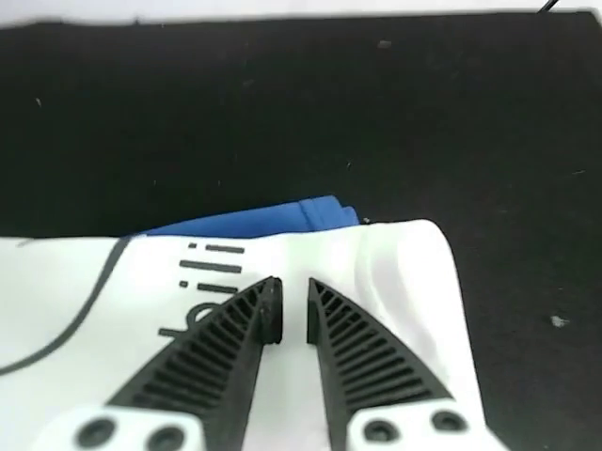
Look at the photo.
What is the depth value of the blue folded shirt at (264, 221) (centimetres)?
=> 19.5cm.
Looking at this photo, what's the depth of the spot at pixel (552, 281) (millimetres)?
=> 242mm.
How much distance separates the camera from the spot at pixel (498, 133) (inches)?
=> 10.8in.
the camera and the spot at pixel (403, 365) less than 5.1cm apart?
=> No.
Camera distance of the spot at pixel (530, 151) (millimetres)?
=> 273mm.
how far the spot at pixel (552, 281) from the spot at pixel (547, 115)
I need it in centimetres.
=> 11.7cm.
